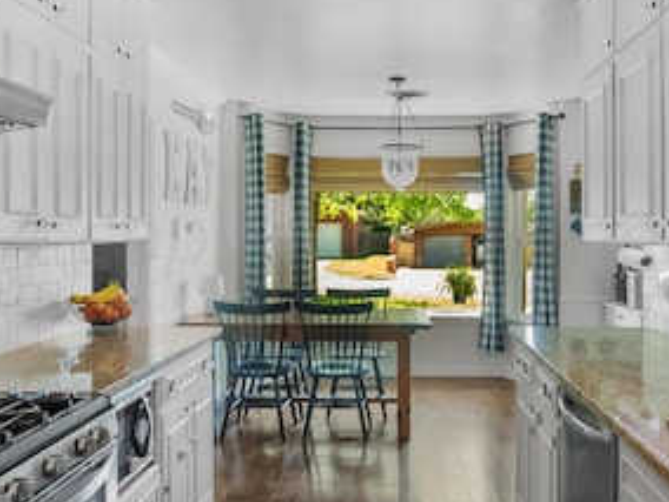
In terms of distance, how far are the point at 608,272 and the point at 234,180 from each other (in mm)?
3335

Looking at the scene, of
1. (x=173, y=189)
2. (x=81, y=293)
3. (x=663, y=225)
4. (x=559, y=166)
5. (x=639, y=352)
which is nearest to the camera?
(x=663, y=225)

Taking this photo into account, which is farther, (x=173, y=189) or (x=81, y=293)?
(x=173, y=189)

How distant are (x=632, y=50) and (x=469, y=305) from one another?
4.68m

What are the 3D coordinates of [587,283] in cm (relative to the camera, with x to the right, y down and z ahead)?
(220, 29, 646)

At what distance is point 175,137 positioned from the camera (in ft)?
17.3

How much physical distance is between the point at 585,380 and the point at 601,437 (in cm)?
37

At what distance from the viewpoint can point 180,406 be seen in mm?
2985

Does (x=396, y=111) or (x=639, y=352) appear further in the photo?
(x=396, y=111)

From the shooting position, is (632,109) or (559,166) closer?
(632,109)

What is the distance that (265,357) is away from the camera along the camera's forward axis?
204 inches

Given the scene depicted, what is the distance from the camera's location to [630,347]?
9.65ft

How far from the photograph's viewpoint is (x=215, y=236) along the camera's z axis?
6405 mm

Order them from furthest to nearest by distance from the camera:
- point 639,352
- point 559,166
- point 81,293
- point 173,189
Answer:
point 559,166, point 173,189, point 81,293, point 639,352

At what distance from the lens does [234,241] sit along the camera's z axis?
6.74m

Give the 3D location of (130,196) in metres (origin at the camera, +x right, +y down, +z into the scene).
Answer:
(-0.86, -0.23, 3.35)

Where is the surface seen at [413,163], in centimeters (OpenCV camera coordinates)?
(61, -66, 575)

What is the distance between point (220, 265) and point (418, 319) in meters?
2.08

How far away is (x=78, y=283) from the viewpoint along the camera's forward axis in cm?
358

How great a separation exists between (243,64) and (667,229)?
3.35 m

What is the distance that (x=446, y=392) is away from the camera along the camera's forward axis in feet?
20.7

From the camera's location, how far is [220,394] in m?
5.71

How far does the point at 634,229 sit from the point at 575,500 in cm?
98
